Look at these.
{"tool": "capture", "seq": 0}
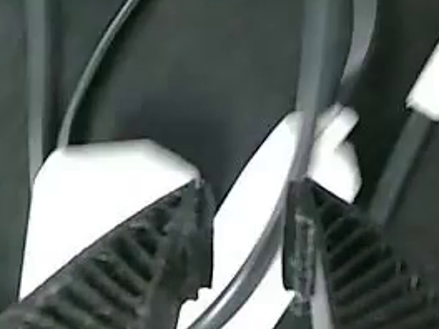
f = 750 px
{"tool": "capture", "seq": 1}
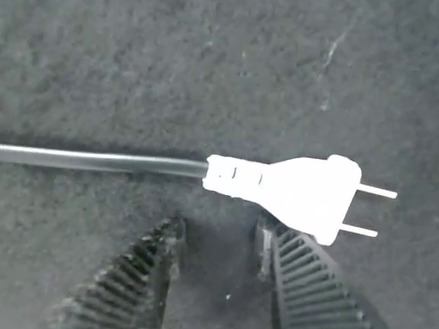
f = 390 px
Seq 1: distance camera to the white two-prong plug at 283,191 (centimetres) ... 11
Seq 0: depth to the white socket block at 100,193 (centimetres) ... 16
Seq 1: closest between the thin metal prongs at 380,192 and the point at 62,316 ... point at 62,316
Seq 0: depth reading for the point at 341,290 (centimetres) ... 11
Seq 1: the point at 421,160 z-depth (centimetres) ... 12
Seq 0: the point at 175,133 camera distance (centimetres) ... 18
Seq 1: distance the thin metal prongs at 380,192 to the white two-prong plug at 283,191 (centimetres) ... 3
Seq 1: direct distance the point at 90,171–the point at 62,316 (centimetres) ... 4
